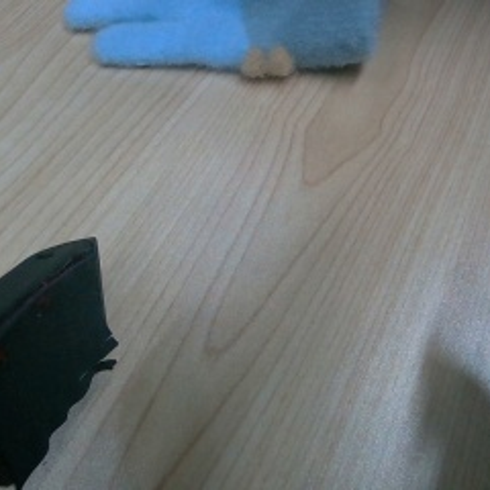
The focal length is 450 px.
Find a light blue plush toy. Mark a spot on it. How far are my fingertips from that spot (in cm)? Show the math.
Where the fingertips would meet: pixel (305, 274), depth ≈ 11.4 cm
Light blue plush toy: pixel (262, 37), depth ≈ 15.7 cm
Ahead = object depth − fingertip depth = 15.7 − 11.4 = 4.3 cm
Right of the fingertips ≈ -1.1 cm
Down from the fingertips ≈ -8.1 cm
Straight-line distance = √(ahead² + right² + down²) = √(4.3² + (-1.1)² + (-8.1)²) = 9.2 cm
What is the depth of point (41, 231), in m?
0.128
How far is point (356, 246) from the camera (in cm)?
12.4
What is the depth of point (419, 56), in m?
0.169
